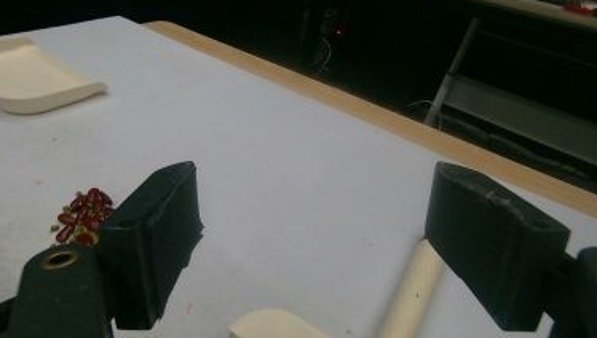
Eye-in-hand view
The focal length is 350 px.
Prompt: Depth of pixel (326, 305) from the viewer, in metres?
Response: 0.234 m

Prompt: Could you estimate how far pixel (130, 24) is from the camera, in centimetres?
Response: 58.8 cm

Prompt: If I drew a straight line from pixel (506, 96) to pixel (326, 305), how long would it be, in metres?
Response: 1.579 m

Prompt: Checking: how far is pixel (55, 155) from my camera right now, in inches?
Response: 12.0 in

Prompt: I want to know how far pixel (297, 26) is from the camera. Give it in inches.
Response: 68.9 in

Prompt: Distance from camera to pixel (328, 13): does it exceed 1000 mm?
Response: yes

